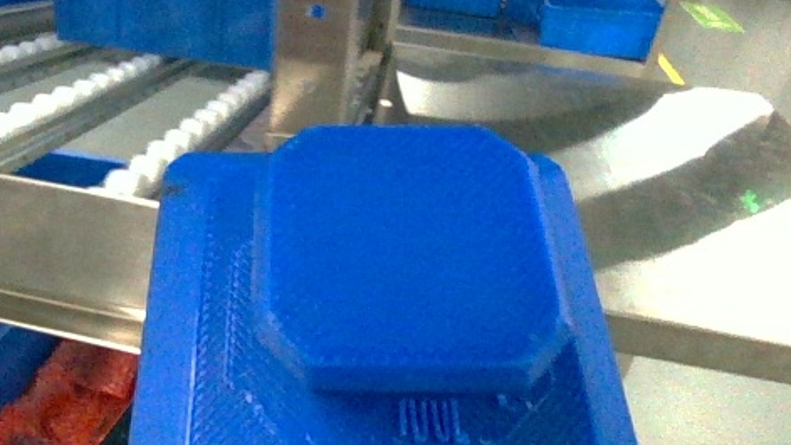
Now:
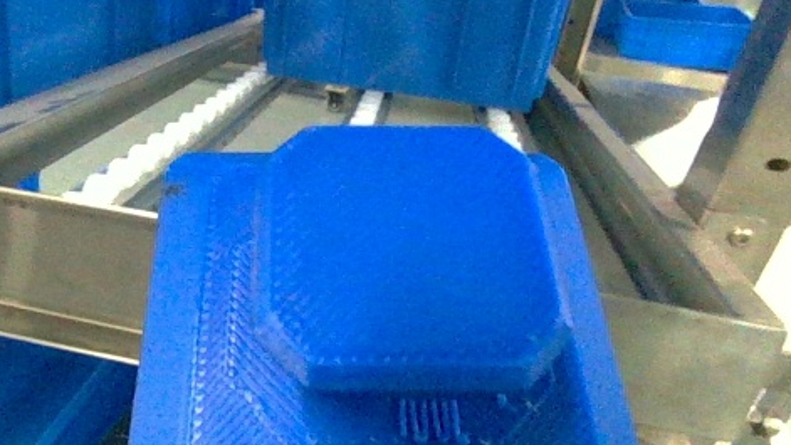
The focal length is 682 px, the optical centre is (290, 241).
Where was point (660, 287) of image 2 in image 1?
hidden
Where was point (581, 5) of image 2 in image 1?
out of view
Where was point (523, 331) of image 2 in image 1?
on the gripper
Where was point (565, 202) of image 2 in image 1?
on the gripper
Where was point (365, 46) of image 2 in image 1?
[138, 11]
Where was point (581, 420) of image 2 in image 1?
on the gripper
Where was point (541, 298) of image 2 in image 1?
on the gripper
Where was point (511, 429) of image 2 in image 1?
on the gripper
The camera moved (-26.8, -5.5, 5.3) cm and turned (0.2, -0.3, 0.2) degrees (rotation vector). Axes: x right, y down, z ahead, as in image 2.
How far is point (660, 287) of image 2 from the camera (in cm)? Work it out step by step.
In image 1: hidden, so can't triangulate
Estimated depth ≈ 41.5 cm
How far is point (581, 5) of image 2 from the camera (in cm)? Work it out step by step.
In image 1: out of view, so can't triangulate
Estimated depth ≈ 96.5 cm
